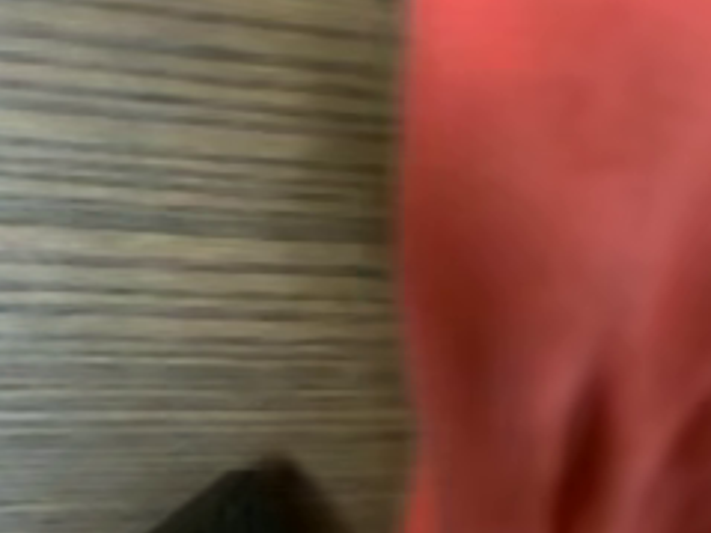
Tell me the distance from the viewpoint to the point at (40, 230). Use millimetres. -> 104 mm or so.
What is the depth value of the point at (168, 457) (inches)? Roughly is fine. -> Around 4 in.
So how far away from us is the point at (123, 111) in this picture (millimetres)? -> It's about 104 mm away.
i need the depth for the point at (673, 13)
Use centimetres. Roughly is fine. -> Close to 11 cm.
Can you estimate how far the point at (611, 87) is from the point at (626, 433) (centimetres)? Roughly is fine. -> Looks like 4 cm.
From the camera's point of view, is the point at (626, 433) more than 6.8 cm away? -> Yes
